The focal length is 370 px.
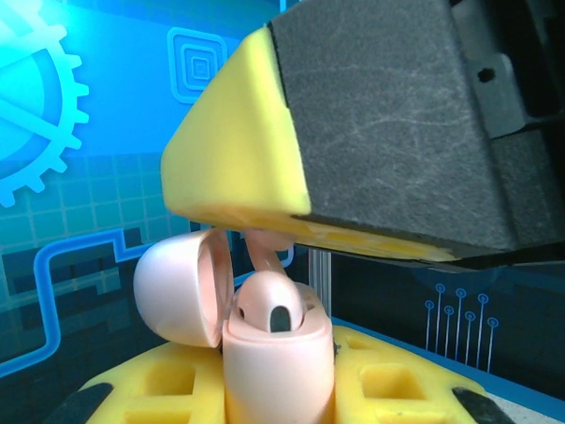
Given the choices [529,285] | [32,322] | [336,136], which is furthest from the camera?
[529,285]

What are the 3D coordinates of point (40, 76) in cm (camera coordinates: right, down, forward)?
(-29.8, -16.7, 43.9)

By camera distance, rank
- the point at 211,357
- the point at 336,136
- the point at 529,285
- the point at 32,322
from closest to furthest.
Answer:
the point at 336,136 < the point at 211,357 < the point at 32,322 < the point at 529,285

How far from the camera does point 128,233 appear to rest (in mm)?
539

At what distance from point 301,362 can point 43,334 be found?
0.524 m

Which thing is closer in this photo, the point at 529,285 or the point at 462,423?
the point at 462,423

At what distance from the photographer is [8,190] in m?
0.427

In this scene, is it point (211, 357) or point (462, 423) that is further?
point (211, 357)

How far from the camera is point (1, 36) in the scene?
40.8 cm

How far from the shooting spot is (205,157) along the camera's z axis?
67 mm

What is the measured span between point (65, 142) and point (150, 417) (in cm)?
49.2

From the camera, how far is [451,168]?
0.054m

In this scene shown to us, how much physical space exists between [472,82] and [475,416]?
0.058 m

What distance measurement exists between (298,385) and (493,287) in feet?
2.174

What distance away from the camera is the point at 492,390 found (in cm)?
60.1

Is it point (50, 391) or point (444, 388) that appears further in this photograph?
point (50, 391)

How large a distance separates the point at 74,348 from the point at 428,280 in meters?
0.607

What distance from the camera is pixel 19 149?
0.430 metres

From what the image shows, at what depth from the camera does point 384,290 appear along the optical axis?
2.524ft

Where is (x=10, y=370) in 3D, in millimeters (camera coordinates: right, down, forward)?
(-339, 197, 443)

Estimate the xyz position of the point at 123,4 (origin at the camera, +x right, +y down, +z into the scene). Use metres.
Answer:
(-0.223, -0.290, 0.500)

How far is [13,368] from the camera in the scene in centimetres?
44.5

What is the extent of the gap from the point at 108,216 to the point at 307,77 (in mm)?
523
